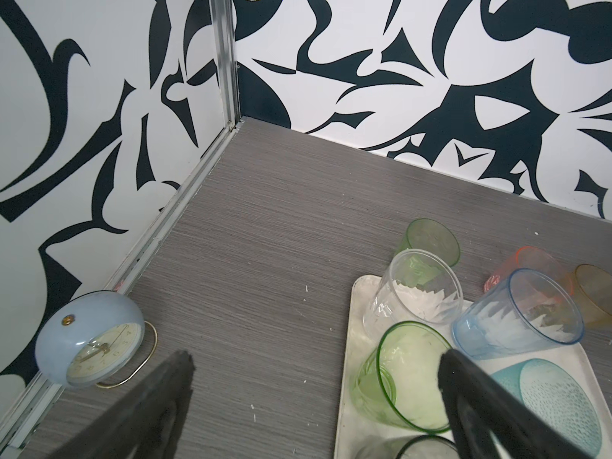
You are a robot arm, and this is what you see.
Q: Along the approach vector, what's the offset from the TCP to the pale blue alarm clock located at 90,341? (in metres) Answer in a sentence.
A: The along-axis distance from the fingertips to the pale blue alarm clock located at 90,341 works out to 0.110 metres.
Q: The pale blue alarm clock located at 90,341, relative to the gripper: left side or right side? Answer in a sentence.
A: With respect to the fingers, the pale blue alarm clock located at 90,341 is located on the left.
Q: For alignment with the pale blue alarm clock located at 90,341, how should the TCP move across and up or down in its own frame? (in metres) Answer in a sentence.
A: The in-plane displacement from the gripper axis to the pale blue alarm clock located at 90,341 amounts to 0.215 metres left and 0.122 metres down.
